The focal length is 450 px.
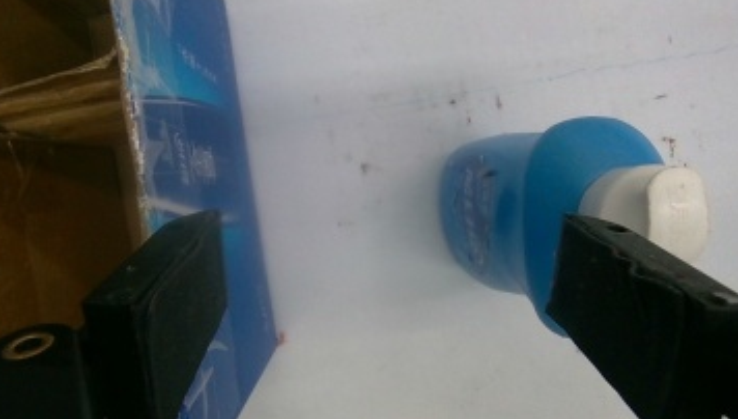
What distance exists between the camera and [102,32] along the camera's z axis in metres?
0.296

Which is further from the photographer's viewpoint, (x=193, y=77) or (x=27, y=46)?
(x=27, y=46)

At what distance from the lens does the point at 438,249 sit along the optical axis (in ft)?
1.054

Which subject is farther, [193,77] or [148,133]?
[193,77]

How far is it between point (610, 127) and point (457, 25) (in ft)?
0.596

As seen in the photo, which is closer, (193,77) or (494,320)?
(193,77)

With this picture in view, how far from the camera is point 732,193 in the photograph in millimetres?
329

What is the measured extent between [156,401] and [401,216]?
25.9cm

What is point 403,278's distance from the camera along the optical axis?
321 mm

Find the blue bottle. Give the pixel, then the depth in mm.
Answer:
(506, 214), 180 mm

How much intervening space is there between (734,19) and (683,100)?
6.4 cm

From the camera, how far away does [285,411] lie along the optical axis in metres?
0.322

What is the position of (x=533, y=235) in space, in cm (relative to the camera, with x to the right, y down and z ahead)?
(5.8, 0.9, 16.2)

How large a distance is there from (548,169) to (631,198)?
0.035 metres

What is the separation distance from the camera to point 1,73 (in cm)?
21.1

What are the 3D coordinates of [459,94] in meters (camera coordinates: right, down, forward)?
(0.062, -0.080, 0.316)

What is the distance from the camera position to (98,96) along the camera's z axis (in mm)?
176

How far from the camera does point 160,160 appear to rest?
158 mm
